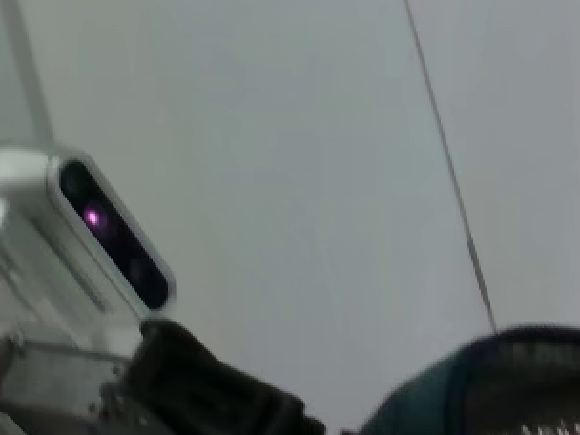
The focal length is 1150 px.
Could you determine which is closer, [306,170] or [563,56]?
[563,56]

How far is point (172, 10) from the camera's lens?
1.014 meters

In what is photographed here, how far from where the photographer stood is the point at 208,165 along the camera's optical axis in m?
1.032

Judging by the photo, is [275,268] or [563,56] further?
[275,268]

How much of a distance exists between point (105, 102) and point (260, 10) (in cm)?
35.5

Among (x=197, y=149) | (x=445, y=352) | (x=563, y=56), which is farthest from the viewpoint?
(x=197, y=149)

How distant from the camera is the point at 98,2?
1.146 m

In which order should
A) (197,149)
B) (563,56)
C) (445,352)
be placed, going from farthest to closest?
(197,149)
(445,352)
(563,56)

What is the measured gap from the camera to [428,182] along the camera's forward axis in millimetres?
770

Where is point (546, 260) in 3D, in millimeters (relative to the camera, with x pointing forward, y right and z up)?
(695, 150, -25)

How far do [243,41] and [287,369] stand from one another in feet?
0.945

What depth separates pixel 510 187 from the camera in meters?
0.704

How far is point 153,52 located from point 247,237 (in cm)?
20.2

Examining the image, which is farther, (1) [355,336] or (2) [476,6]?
(1) [355,336]

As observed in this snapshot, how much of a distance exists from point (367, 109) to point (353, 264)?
0.422ft

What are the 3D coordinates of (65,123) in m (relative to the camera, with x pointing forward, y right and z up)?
(1.315, -0.259, 0.109)

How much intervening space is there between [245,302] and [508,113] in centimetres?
41.7

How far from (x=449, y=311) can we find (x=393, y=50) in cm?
17.9

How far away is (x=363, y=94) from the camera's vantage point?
805 mm

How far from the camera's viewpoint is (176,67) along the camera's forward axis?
103.6 cm

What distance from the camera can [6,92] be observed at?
4.612ft

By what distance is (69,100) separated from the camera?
50.53 inches

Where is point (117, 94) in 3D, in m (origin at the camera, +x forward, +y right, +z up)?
(1.169, -0.177, 0.126)
